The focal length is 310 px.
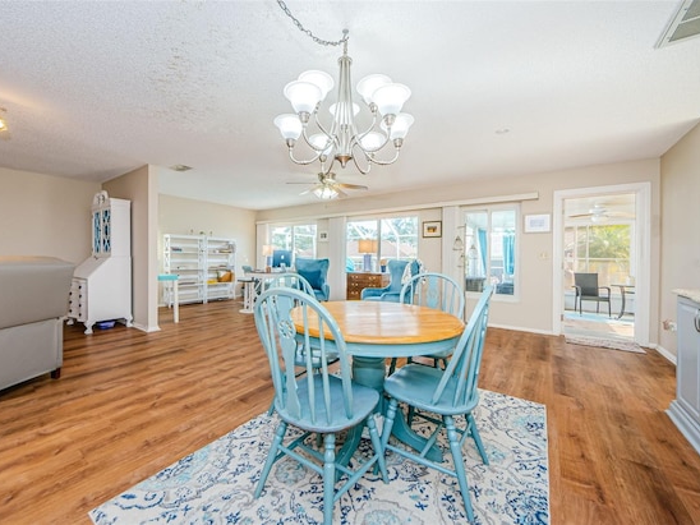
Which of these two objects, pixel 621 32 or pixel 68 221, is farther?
pixel 68 221

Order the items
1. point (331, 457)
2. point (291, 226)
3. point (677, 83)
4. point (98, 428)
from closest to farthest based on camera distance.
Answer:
1. point (331, 457)
2. point (98, 428)
3. point (677, 83)
4. point (291, 226)

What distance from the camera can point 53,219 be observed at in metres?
4.60

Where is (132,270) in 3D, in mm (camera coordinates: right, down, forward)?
(-3272, 113, 4331)

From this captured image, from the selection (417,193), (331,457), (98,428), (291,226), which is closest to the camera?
(331,457)

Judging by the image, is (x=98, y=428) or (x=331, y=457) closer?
(x=331, y=457)

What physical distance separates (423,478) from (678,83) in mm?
3114

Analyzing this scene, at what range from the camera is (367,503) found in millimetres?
1338

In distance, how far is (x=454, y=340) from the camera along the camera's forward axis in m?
1.51

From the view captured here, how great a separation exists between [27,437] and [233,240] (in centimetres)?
577

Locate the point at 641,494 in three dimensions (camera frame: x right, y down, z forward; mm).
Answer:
(1314, 1056, 1487)

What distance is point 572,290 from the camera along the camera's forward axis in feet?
23.1

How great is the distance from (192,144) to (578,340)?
17.6 feet

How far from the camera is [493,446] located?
5.94 feet

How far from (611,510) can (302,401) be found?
1394 mm

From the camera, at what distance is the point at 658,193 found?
3854 mm

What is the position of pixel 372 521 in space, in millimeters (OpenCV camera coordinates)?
(83, 1055, 1252)

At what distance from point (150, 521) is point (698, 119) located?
4784 millimetres

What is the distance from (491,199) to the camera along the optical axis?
4.83 metres

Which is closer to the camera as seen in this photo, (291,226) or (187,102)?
(187,102)

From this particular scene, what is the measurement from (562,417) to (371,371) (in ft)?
4.70

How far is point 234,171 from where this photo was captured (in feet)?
14.5

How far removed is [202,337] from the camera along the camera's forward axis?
3800mm
